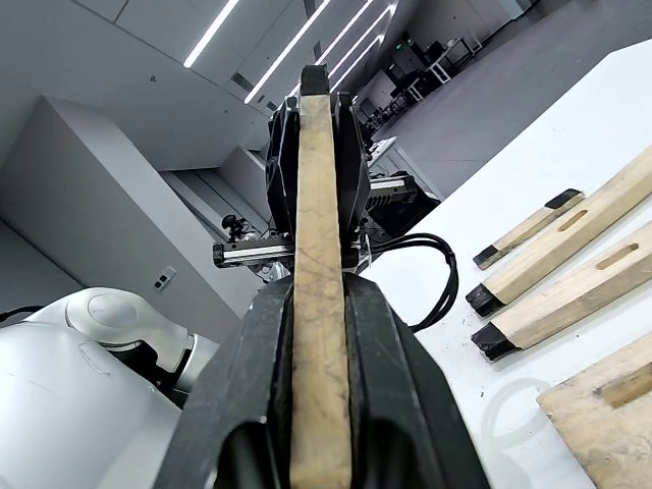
(1) distance camera the spot at pixel 604,157
Give it in cm.
Solution: 36.3
(2) distance camera the bar at 319,254
Give it in cm.
Solution: 8.4
(3) distance camera the spot at pixel 640,387
Give it in cm.
Solution: 17.1
(4) distance camera the spot at pixel 512,368
Give it in cm.
Solution: 26.5
(5) distance camera the spot at pixel 529,200
Give it in cm.
Solution: 42.1
